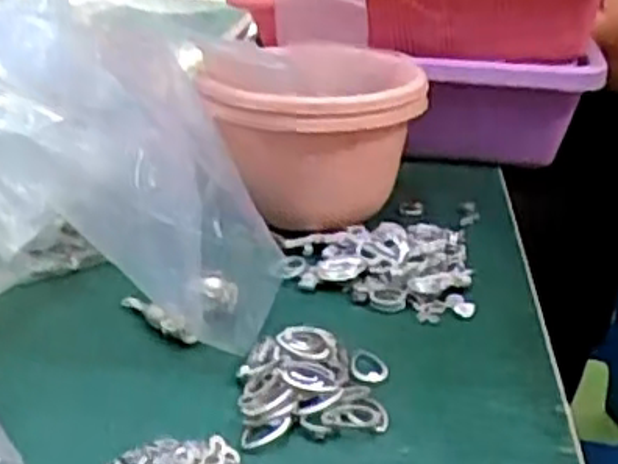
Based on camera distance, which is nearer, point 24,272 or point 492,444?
point 492,444

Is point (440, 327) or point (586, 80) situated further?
point (586, 80)

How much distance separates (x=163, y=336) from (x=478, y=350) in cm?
16.7

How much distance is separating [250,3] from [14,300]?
1.030 ft

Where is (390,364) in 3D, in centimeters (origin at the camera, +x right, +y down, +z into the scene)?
(4.2, 6.8, 46.1)

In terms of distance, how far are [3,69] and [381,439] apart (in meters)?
0.271

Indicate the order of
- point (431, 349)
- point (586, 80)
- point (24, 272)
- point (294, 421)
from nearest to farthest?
point (294, 421), point (431, 349), point (24, 272), point (586, 80)

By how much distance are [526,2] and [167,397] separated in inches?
16.26

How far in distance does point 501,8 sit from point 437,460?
1.346ft

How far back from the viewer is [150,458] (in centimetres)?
37.1

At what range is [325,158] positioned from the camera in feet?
1.899

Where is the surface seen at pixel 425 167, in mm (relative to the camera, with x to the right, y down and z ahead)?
(94, -52, 737)

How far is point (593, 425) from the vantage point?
5.181ft

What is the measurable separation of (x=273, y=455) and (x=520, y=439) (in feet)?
0.367

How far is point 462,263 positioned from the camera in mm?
558

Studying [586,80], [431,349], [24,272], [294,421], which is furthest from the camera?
[586,80]

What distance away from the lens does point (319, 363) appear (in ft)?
1.416

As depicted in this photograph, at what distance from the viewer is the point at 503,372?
461 mm

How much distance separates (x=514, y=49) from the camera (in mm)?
734

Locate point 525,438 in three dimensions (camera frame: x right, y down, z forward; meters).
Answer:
(0.097, 0.093, 0.405)

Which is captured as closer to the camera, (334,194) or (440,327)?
(440,327)

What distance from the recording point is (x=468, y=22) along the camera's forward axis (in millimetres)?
715

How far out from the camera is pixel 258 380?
0.433 m
